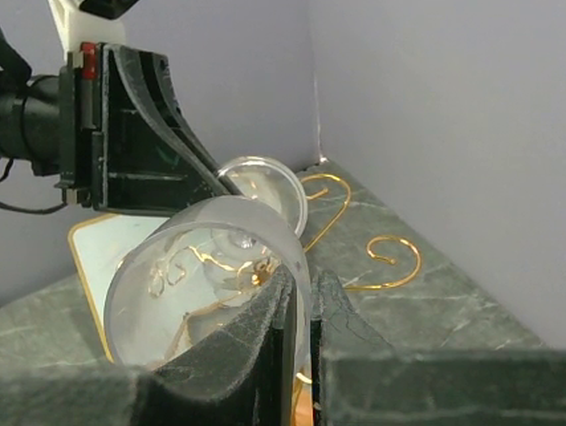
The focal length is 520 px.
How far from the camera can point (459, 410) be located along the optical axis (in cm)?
3.2

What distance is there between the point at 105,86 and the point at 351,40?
0.60 metres

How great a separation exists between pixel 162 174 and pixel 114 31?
3.69 inches

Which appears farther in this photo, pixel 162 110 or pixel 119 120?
pixel 162 110

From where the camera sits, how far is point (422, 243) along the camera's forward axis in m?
0.88

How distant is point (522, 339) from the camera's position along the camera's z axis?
72.5 centimetres

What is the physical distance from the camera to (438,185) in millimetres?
788

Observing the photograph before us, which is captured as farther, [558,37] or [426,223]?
[426,223]

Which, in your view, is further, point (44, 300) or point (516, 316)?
point (44, 300)

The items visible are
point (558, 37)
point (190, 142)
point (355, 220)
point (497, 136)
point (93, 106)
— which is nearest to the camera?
point (93, 106)

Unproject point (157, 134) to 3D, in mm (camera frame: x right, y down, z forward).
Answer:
(-74, -46, 317)

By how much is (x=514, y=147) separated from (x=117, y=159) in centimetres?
49.2

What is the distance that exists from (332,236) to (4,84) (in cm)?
64.2

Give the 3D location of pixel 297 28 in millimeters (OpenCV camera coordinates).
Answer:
(26, -316, 894)

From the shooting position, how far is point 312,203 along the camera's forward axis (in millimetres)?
974

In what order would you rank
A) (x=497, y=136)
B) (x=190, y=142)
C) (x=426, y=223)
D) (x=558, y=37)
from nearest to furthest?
(x=190, y=142) < (x=558, y=37) < (x=497, y=136) < (x=426, y=223)

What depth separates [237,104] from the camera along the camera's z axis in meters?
0.92

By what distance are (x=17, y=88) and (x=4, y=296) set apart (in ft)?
2.23

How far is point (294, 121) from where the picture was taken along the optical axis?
3.316ft

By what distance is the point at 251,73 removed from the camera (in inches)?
35.34

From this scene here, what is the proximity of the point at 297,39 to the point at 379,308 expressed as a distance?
479 millimetres

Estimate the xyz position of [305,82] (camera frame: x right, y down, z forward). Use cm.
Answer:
(4.3, -24.1, 97.0)

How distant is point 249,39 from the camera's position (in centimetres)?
85.9
